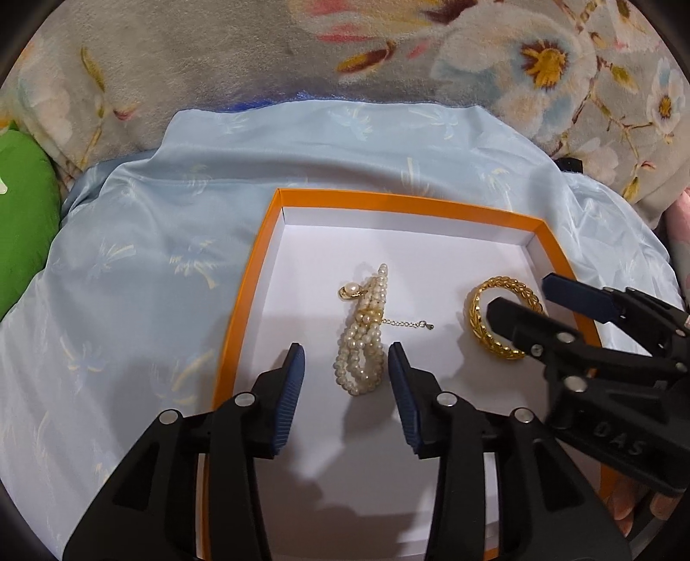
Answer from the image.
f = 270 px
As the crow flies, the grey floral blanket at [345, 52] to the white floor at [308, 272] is 7.9 in.
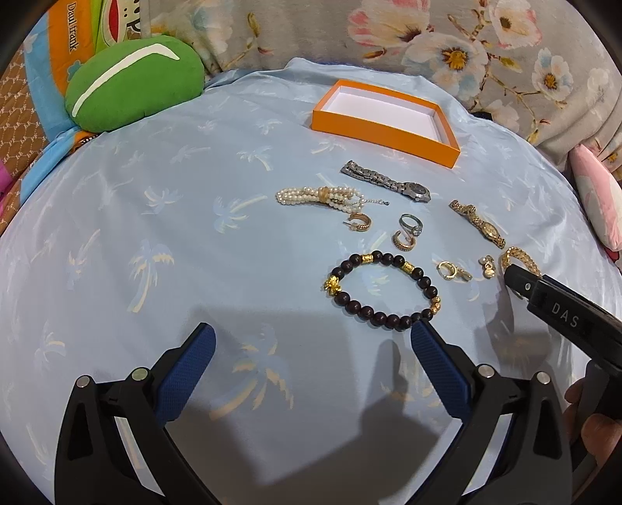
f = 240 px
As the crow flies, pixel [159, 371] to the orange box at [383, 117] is 17.8 in.
